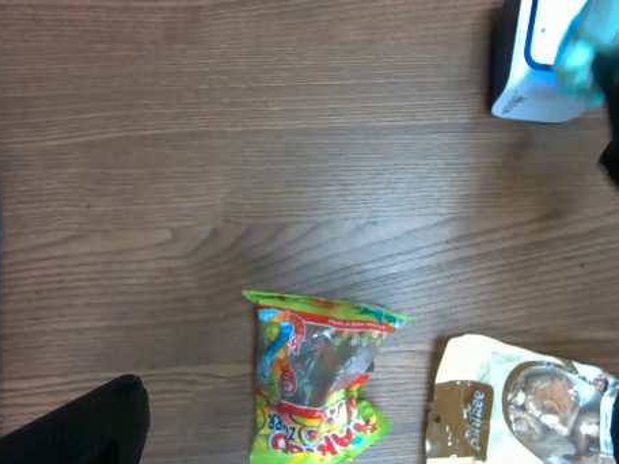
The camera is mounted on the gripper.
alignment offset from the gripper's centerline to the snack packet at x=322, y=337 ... 4.3 centimetres left, 15.9 centimetres down
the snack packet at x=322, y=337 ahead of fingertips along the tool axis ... 22.7 centimetres
